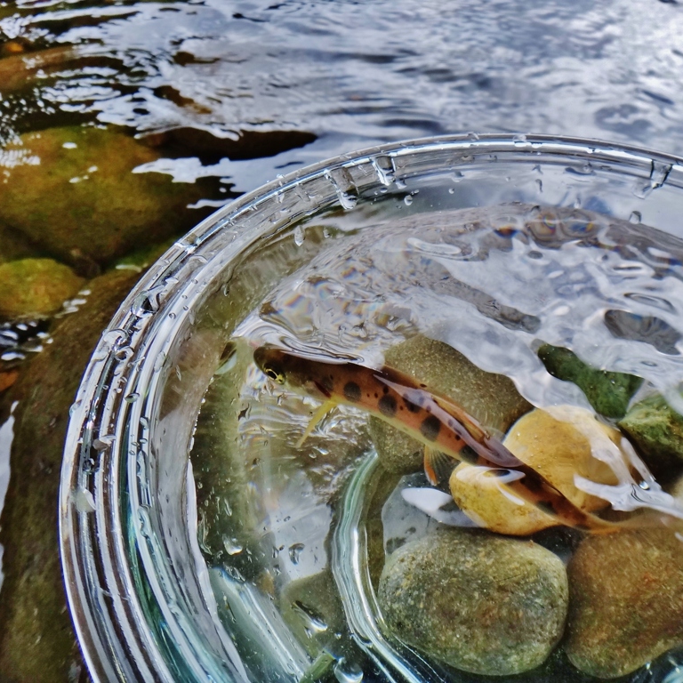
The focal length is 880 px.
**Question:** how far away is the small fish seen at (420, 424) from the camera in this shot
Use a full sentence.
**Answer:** From where the picture was taken, the small fish seen at (420, 424) is about 214 mm away.

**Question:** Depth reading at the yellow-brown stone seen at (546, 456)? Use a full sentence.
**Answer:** Measured from the camera, the yellow-brown stone seen at (546, 456) is 222 mm away.

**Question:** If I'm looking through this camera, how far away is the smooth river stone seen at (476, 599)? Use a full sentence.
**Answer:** The camera sees the smooth river stone seen at (476, 599) at a depth of 202 mm.

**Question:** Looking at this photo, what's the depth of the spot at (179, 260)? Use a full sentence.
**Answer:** The camera sees the spot at (179, 260) at a depth of 227 mm.

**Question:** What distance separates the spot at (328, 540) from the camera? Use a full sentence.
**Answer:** From the viewpoint of this photo, the spot at (328, 540) is 216 mm away.

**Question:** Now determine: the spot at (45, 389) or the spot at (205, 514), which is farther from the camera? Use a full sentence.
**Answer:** Looking at the spot at (45, 389) and the spot at (205, 514), the one further back is the spot at (45, 389).

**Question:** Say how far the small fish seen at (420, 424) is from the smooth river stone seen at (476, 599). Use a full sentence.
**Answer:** Going straight from the small fish seen at (420, 424) to the smooth river stone seen at (476, 599) covers 43 mm.

